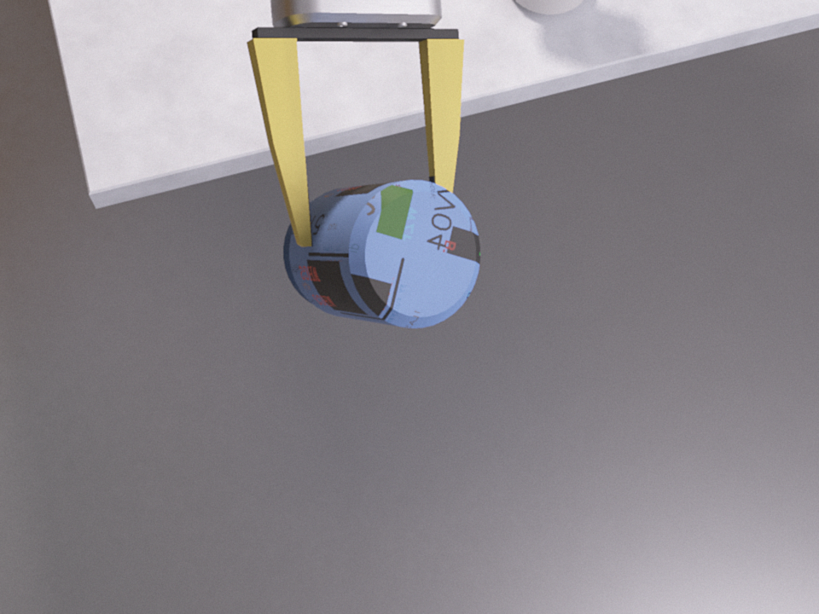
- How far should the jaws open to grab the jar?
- 6.9 centimeters
